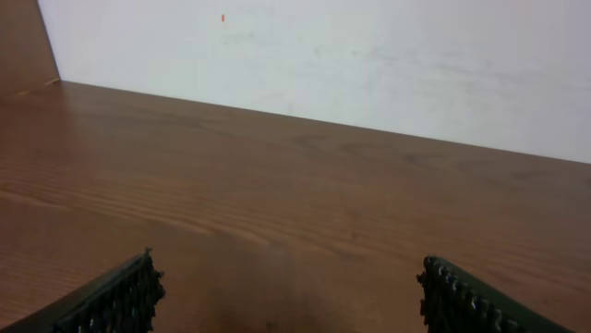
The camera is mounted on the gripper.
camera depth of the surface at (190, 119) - 55 centimeters
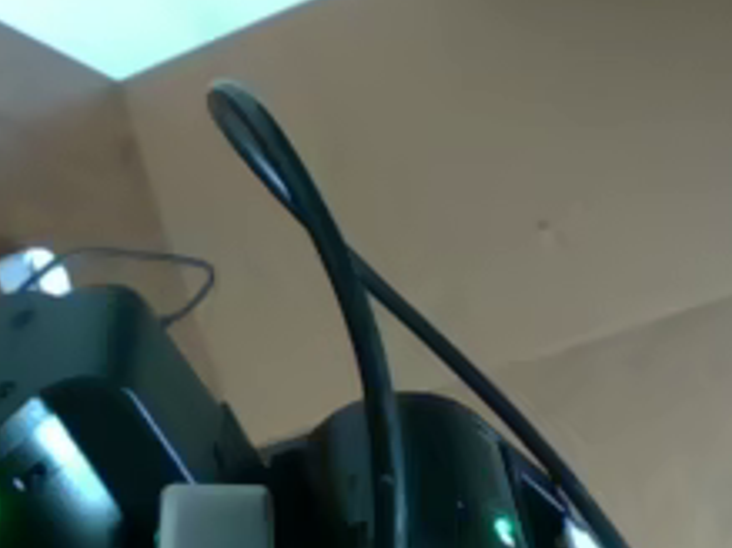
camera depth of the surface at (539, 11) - 105 centimeters
